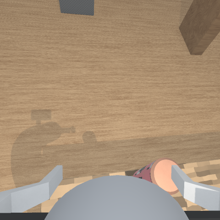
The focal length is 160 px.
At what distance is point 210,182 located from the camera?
1.212 feet

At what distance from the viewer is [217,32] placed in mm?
1438

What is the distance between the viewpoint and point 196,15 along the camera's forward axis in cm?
155.4

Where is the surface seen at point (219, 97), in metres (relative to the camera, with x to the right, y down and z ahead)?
(1.015, -0.113, 1.441)

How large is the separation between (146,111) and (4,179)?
101.5 centimetres

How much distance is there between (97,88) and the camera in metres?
1.336

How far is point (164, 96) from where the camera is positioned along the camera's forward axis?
1376mm

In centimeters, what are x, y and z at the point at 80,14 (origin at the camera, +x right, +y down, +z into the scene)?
(-31.2, -100.7, 174.2)

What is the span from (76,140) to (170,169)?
942 millimetres

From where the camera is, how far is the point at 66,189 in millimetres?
336

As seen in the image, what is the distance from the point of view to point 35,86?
1.280 metres

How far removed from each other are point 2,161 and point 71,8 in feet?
4.951

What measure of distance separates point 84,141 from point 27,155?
0.347m

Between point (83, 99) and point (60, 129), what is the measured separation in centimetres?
28.5

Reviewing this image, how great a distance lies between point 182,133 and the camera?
4.030ft

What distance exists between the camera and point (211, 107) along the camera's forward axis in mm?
1381

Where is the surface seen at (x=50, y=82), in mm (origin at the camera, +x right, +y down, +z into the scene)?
(-457, -216, 1315)
